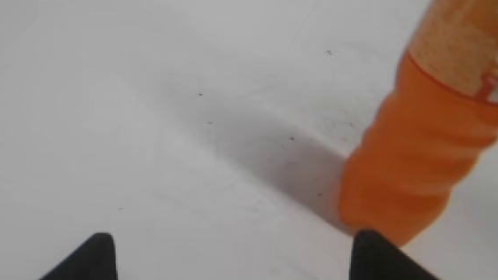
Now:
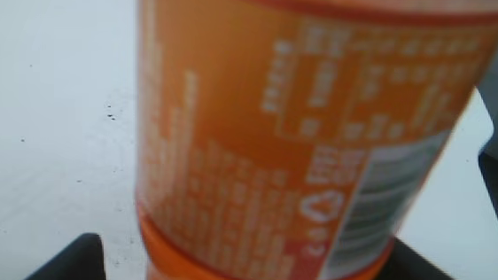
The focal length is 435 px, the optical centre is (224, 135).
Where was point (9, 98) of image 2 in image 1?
[240, 16]
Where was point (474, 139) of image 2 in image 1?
out of view
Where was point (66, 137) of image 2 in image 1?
[274, 47]
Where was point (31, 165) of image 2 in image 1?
[252, 58]
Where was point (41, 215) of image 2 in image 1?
[256, 87]
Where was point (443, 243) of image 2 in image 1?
out of view
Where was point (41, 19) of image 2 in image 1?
out of view
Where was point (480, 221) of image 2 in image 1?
out of view
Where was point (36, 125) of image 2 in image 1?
[256, 36]
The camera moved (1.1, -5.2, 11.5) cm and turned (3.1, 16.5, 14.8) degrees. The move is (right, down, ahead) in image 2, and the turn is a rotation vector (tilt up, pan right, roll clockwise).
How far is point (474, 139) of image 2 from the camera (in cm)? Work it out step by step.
Match in image 1: out of view, so can't triangulate
Depth: about 31.6 cm
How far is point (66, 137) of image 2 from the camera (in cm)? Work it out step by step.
Match in image 1: (274, 47)
Lens distortion: small
Corrected for the turn = (274, 47) rotated by (-3.1, -16.5, -14.8) degrees = (128, 76)
Disparity in x = 128 - 66 = 62 px
Pixels from centre = 128 - 224 = -96 px
Depth = (focal length * move right - pixels from centre * move ahead) / disparity = (435 * 1.1 - (-96) * 11.5) / 62 = (478.5 - (-1104)) / 62 = 1582.5 / 62 = 25.5 cm
